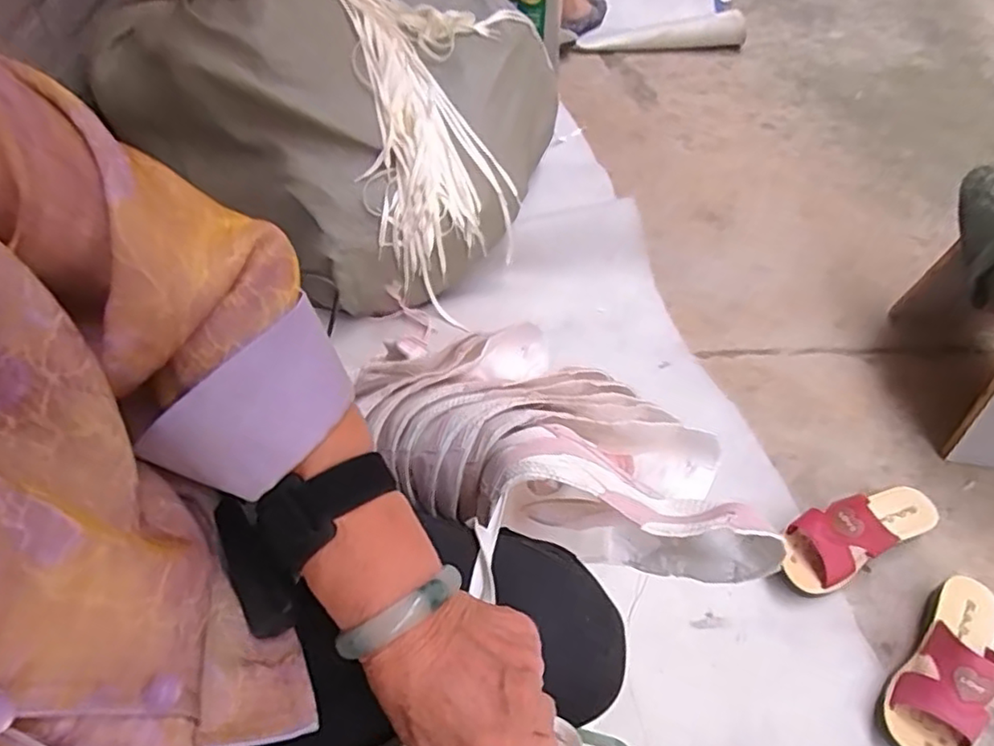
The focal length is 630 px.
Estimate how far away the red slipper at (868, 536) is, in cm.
78.3
